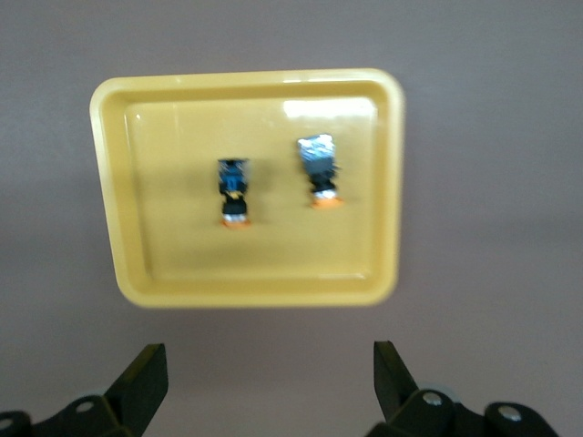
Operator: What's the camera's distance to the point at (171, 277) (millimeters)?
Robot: roughly 446 mm
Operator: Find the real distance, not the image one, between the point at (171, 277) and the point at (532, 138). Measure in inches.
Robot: roughly 17.8 in
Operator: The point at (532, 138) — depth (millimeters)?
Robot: roughly 385 mm
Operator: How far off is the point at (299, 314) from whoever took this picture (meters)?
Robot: roughly 0.449 m
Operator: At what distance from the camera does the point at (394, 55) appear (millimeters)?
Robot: roughly 370 mm
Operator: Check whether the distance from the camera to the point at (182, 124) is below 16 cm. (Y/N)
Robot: N
